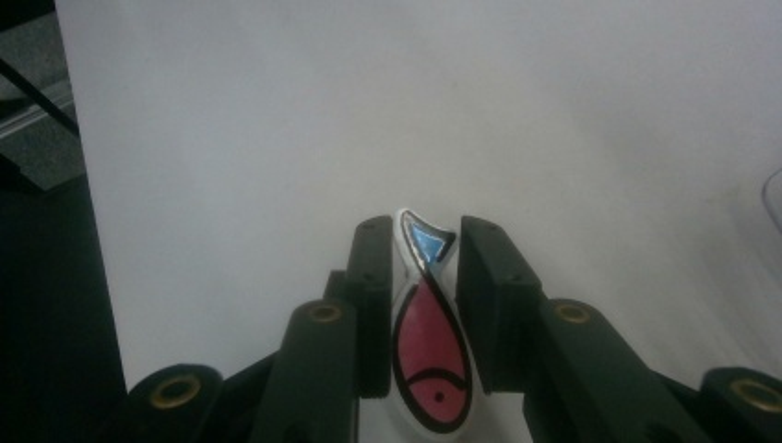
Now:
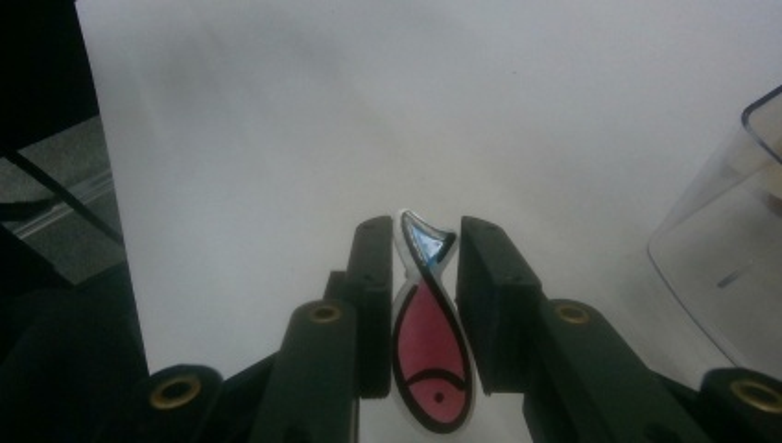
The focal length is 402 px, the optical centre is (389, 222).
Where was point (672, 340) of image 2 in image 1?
[758, 306]
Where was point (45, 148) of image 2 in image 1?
[15, 40]
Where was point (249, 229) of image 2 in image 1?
[239, 134]
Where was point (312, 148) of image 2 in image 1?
[320, 39]
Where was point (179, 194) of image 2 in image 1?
[153, 86]
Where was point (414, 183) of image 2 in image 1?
[446, 91]
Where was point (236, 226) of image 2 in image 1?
[223, 129]
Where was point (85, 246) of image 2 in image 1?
[66, 153]
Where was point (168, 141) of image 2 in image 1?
[140, 18]
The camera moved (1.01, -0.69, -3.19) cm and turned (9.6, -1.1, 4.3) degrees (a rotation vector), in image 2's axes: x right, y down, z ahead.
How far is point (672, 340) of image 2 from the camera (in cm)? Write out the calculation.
In image 1: (758, 306)
Lens distortion: small
Corrected for the turn = (758, 306) rotated by (-9.6, 1.1, -4.3) degrees = (798, 351)
Parallax in x = 798 - 672 = 126 px
Pixels from centre = 798 - 389 = 409 px
Depth = (focal length * move right - pixels from centre * move ahead) / parallax = (402 * 1.01 - 409 * (-3.19)) / 126 = (406.02 - (-1304.71)) / 126 = 1710.73 / 126 = 13.6 cm
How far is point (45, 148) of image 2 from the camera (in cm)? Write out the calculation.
In image 1: (15, 40)
Lens distortion: small
Corrected for the turn = (15, 40) rotated by (-9.6, 1.1, -4.3) degrees = (39, 144)
Parallax in x = 39 - 45 = -6 px, too small to triangulate
Depth by eye ~ 128.1 cm
